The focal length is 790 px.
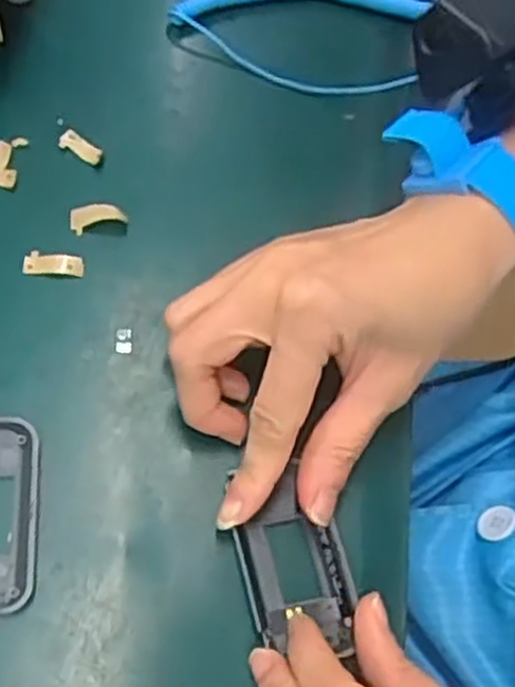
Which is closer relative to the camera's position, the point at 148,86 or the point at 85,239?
the point at 85,239

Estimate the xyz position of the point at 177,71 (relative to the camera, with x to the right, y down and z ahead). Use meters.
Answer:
(-0.041, -0.133, 0.406)

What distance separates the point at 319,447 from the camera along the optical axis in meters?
0.29

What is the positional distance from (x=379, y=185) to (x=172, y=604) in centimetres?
21.1

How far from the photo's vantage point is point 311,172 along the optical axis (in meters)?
0.38

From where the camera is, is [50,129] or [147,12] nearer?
[50,129]

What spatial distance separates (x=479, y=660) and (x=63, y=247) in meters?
0.28

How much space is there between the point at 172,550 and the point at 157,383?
0.07 m

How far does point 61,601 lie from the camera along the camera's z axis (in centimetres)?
28.0

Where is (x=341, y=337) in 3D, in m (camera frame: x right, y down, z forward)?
(0.027, -0.001, 0.275)

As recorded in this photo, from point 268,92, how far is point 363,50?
0.06 m

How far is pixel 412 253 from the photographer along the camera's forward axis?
0.29 meters

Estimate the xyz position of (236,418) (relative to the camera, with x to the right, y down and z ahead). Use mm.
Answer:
(-9, 30, 308)

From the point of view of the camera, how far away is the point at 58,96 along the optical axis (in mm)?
378

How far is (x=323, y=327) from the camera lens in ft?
0.89

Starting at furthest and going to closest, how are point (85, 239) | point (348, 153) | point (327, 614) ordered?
point (348, 153) → point (85, 239) → point (327, 614)

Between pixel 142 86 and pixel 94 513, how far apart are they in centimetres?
21.5

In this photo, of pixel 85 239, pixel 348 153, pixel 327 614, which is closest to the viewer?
pixel 327 614

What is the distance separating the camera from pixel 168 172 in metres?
0.37

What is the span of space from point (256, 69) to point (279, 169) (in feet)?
0.19

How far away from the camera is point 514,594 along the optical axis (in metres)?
0.39

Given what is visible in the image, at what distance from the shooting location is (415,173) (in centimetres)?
32.4
